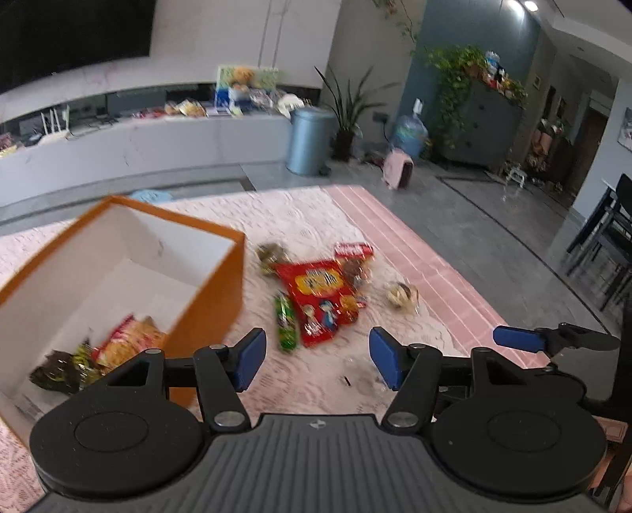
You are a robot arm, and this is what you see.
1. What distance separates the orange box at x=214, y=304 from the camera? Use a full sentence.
The orange box at x=214, y=304 lies at roughly 0.26 metres from the camera.
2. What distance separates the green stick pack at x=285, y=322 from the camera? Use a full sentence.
The green stick pack at x=285, y=322 lies at roughly 0.34 metres from the camera.
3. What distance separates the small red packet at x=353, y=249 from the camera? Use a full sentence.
The small red packet at x=353, y=249 lies at roughly 0.48 metres from the camera.
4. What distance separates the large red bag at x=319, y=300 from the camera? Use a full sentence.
The large red bag at x=319, y=300 lies at roughly 0.37 metres from the camera.
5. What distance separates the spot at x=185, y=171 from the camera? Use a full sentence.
The spot at x=185, y=171 lies at roughly 1.50 metres from the camera.
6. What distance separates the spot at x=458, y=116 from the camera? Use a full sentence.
The spot at x=458, y=116 lies at roughly 2.16 metres from the camera.
